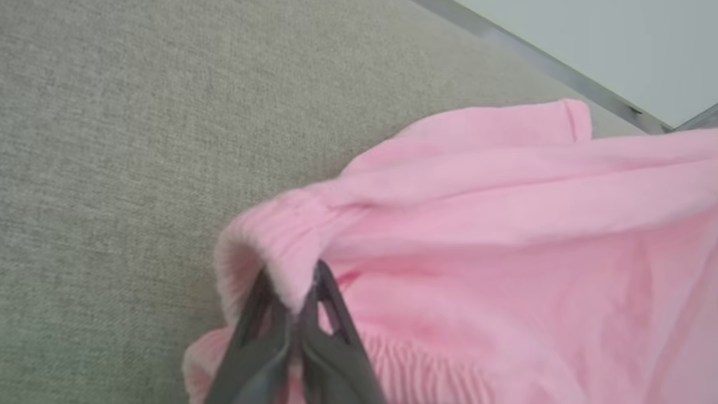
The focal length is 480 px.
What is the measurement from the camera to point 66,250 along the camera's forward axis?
0.11 metres

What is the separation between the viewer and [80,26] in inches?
5.94

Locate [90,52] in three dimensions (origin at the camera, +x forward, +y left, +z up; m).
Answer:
(0.148, 0.089, 0.051)

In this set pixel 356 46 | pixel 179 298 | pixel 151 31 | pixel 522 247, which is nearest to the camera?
pixel 179 298

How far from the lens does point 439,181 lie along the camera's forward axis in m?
0.17

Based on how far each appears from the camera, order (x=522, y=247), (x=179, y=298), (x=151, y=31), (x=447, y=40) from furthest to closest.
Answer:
(x=447, y=40)
(x=522, y=247)
(x=151, y=31)
(x=179, y=298)

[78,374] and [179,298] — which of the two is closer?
[78,374]

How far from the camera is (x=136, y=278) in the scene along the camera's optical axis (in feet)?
0.40

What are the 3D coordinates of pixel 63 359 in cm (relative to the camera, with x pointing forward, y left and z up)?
(10.2, 7.2, -3.8)

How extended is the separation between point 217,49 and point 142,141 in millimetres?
60

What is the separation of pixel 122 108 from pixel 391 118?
0.12 m

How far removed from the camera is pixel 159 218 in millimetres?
135

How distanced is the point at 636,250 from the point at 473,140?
0.304 feet

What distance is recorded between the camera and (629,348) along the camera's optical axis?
22.9cm

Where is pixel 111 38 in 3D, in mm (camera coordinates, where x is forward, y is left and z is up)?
(156, 86, 58)

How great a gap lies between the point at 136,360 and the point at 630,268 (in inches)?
8.82

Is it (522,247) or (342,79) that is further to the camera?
(342,79)

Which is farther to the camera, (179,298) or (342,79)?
(342,79)

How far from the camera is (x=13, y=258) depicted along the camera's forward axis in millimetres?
105

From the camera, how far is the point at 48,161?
122mm

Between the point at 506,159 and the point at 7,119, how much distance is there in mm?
171

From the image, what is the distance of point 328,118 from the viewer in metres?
0.20

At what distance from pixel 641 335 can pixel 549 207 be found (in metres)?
0.09
